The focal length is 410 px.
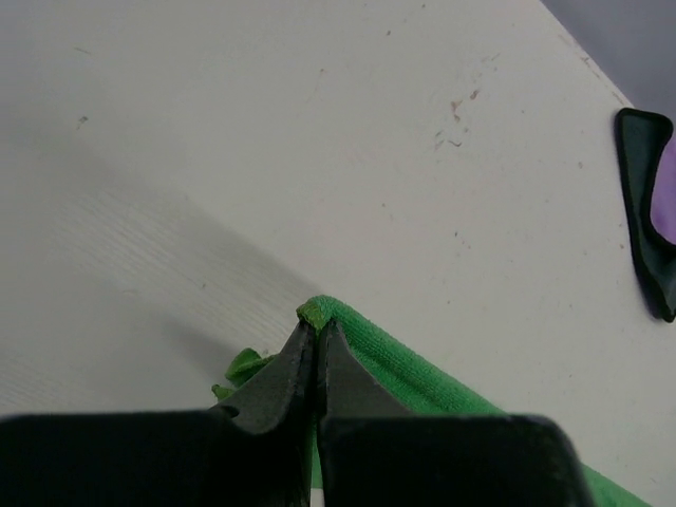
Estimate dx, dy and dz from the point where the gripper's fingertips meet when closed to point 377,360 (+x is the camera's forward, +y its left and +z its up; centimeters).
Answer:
(1.4, -2.1, -1.6)

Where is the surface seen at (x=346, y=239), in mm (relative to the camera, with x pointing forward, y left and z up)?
(325, -2, 14)

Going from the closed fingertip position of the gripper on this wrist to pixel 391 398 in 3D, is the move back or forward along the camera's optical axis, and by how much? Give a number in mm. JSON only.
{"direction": "back", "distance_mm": 69}

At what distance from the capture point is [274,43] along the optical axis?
1.082 feet

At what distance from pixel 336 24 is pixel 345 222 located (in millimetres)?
180

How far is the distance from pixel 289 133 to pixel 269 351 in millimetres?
166

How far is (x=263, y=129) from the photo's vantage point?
0.312m

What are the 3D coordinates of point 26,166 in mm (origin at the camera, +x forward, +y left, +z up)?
(243, 190, 54)

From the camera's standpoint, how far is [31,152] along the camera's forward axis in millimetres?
245

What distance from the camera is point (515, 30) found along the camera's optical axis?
468 mm

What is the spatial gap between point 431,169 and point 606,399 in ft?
0.988

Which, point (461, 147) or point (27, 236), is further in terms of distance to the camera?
point (461, 147)

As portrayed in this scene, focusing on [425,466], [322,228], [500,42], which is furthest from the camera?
[500,42]

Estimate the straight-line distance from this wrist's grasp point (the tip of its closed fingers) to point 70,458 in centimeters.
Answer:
11.8

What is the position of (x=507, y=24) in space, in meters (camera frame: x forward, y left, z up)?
(0.464, -0.185, 0.264)

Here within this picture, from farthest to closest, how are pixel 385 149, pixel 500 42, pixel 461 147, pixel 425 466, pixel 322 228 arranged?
1. pixel 500 42
2. pixel 461 147
3. pixel 385 149
4. pixel 322 228
5. pixel 425 466

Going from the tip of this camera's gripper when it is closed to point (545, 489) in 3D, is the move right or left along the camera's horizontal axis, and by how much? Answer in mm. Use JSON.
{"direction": "right", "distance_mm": 23}

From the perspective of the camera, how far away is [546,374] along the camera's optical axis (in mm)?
391

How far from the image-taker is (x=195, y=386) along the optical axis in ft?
0.854

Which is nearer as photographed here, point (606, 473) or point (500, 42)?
point (606, 473)

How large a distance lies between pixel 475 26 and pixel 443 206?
8.63 inches

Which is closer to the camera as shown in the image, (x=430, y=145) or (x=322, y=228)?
(x=322, y=228)

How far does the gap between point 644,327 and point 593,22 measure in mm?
377

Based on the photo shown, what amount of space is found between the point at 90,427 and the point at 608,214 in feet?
1.840

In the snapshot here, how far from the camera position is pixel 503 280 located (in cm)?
38.9

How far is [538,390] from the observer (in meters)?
0.383

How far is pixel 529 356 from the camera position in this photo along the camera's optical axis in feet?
1.267
